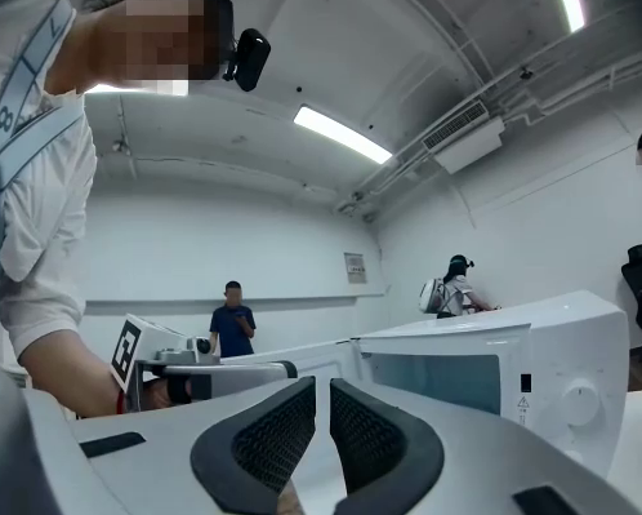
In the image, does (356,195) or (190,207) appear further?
(356,195)

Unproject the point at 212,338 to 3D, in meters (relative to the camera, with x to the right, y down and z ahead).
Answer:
(-1.069, 0.771, 1.644)

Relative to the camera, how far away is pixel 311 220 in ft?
10.441

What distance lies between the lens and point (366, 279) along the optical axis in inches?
132.36

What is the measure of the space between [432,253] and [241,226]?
9.385 feet

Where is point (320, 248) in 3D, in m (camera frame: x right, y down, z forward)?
(-0.010, -0.144, 3.073)

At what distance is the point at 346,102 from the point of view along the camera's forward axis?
203.9 cm

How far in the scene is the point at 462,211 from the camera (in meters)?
2.500

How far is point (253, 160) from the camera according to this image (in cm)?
243.5

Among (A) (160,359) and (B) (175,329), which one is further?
(B) (175,329)

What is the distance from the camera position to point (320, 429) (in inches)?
11.93

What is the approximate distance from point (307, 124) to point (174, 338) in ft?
6.667

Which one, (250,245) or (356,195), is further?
(356,195)

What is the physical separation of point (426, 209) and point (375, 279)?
148.6cm

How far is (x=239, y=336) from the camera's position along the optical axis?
1708mm

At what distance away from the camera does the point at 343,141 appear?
192.1 centimetres

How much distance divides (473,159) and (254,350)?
3.829m

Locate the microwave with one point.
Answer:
(513,363)
